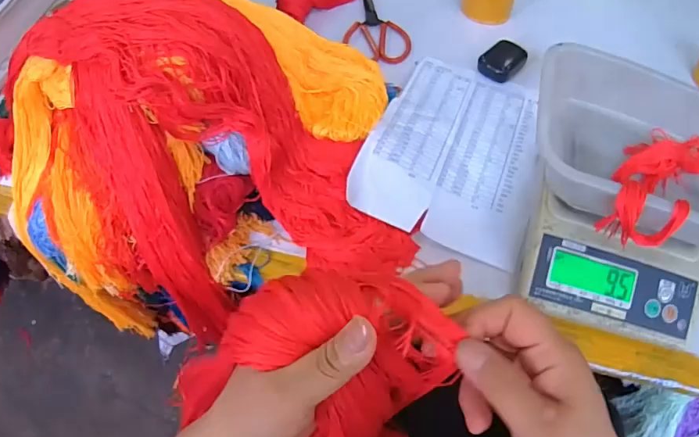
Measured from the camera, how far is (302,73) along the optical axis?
55.1cm

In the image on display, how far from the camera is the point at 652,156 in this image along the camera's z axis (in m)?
0.447

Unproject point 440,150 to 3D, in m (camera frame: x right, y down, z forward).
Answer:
(0.106, -0.082, 0.563)

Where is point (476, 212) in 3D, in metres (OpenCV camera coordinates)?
(0.141, -0.009, 0.527)

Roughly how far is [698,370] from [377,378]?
0.394m

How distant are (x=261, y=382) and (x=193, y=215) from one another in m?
0.306

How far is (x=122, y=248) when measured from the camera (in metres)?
0.507

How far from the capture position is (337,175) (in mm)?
532

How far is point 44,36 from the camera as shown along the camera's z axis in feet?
1.416

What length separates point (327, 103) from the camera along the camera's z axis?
22.09 inches

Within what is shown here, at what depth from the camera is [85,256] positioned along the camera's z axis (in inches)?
19.66

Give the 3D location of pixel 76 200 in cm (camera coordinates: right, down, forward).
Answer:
(-30.2, -3.1, 47.9)

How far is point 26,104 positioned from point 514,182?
57.9cm

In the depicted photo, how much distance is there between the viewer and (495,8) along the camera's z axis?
0.684 metres

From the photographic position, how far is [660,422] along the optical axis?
70.7 cm
